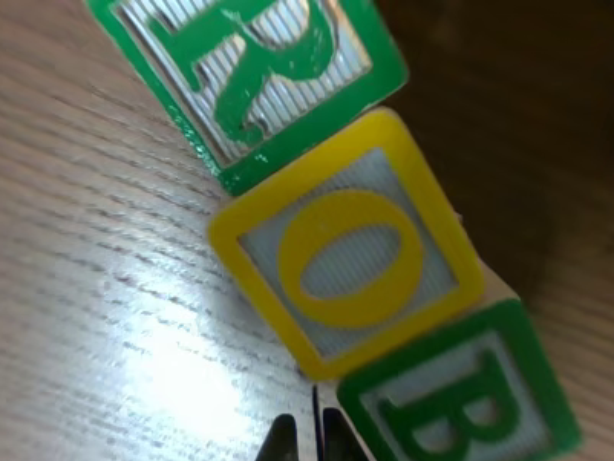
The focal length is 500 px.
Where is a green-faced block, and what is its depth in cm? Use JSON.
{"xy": [458, 411], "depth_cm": 7.5}
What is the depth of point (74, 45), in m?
0.087
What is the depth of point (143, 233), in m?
0.098
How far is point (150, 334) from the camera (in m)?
0.106
